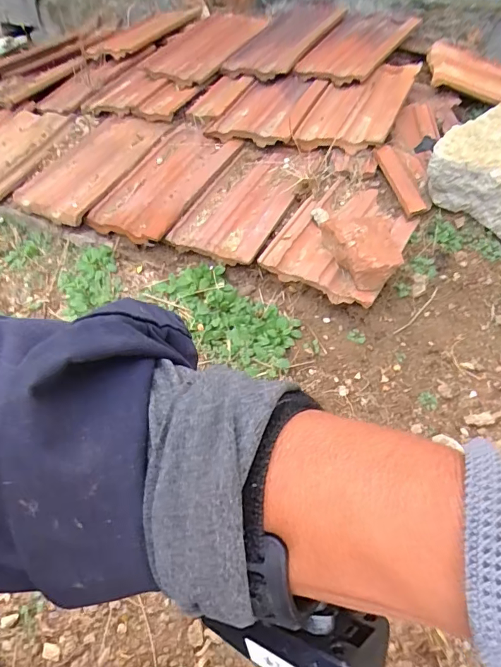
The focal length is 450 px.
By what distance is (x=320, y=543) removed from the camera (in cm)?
11.9

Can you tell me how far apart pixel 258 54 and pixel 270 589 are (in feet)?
4.149

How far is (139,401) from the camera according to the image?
0.521 ft

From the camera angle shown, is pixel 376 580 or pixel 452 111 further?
pixel 452 111

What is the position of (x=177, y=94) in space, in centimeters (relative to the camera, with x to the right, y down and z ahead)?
(-18.9, -61.9, 114.7)

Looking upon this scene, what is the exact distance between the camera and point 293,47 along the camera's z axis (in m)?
1.136

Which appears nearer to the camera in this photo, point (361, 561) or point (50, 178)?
point (361, 561)

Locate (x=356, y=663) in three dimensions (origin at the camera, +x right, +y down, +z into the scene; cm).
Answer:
(3.5, 10.8, 14.6)

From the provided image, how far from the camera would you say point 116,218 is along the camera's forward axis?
94.6 centimetres

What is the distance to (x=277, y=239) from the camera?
2.712 ft

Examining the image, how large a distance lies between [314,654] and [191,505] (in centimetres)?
7.2

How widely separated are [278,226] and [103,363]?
73.3 cm

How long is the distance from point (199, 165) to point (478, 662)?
0.995 meters

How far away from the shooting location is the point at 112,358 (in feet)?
0.539

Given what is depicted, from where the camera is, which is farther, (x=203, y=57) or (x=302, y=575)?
(x=203, y=57)

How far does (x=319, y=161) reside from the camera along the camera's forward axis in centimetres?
91.0

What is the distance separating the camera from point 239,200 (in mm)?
905

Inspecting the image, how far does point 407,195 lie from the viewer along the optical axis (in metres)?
0.846

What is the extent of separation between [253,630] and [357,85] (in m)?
1.132

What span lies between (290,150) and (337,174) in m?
0.134

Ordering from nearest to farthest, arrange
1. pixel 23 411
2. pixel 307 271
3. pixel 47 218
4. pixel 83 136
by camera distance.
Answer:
pixel 23 411, pixel 307 271, pixel 47 218, pixel 83 136

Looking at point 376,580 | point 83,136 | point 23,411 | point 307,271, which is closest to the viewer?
point 376,580

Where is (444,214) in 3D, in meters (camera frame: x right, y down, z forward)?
(0.364, -0.224, 0.837)
